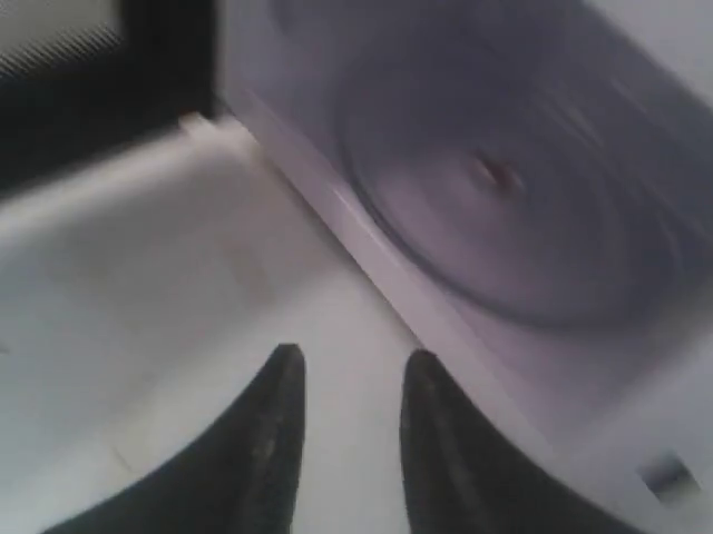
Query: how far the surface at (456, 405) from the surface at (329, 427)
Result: Around 24 cm.
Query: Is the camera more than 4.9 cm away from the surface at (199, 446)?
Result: yep
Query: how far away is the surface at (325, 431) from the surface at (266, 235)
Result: Around 14 cm.
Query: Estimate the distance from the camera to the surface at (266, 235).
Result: 39 cm, roughly.
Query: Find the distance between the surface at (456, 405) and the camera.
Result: Roughly 9 cm from the viewpoint.
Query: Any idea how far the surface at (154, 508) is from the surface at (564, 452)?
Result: Estimated: 23 cm.
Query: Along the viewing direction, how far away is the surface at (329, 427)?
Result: 32 cm, roughly.
